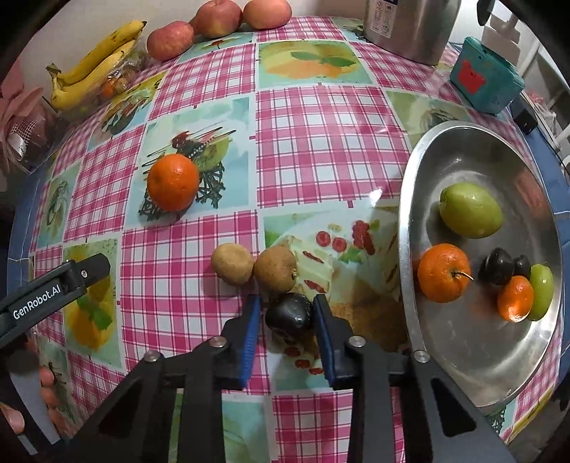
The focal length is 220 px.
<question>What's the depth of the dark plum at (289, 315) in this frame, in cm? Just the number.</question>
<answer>10.8</answer>
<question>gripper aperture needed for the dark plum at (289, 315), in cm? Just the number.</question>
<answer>2.5</answer>
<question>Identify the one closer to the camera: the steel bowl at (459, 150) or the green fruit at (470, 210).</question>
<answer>green fruit</answer>
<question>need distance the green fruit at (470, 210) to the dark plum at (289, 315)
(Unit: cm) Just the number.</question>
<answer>12.7</answer>
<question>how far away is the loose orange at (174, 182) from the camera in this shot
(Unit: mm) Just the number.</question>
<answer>121</answer>
